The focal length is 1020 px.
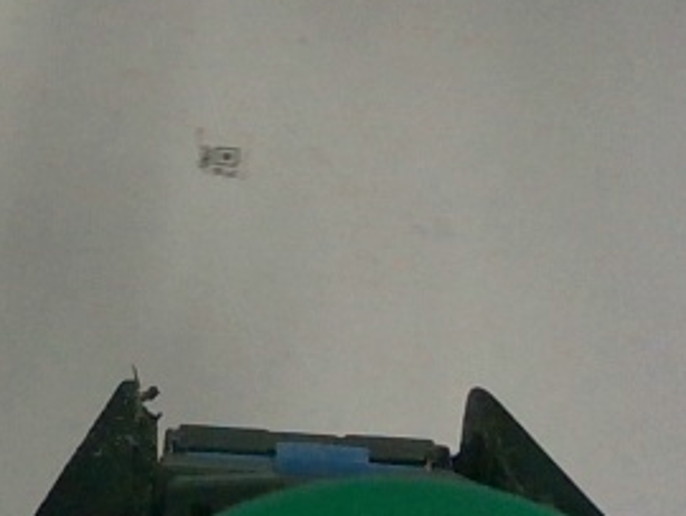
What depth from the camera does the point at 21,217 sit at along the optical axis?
1.037 ft

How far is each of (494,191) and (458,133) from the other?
2.7 centimetres

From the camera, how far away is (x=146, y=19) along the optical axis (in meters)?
0.375

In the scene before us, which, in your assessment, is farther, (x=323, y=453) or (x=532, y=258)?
(x=532, y=258)

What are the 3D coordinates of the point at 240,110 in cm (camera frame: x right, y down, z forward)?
(-3.7, -5.3, 35.6)

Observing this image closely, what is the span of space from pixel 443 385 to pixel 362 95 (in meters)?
0.116

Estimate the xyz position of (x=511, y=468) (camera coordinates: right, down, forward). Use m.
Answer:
(0.014, 0.018, 0.092)

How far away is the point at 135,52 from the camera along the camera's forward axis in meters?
0.364

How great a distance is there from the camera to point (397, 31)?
1.282ft

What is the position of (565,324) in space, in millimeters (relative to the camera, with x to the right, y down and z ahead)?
(68, 20, 327)

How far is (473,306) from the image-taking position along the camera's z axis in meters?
0.326

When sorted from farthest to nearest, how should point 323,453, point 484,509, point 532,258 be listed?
point 532,258 > point 323,453 > point 484,509

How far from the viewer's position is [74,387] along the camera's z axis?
0.286 metres

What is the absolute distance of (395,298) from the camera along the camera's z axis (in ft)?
1.059

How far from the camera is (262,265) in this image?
12.65 inches

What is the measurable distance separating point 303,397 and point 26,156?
0.406 ft

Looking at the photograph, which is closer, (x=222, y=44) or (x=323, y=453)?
(x=323, y=453)

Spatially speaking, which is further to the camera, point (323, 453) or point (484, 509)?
point (323, 453)

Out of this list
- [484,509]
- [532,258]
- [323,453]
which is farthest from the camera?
[532,258]

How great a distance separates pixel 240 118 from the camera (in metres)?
0.355

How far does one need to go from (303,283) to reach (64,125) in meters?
0.100

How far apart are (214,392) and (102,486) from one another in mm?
215

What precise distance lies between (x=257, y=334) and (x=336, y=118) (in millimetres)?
94
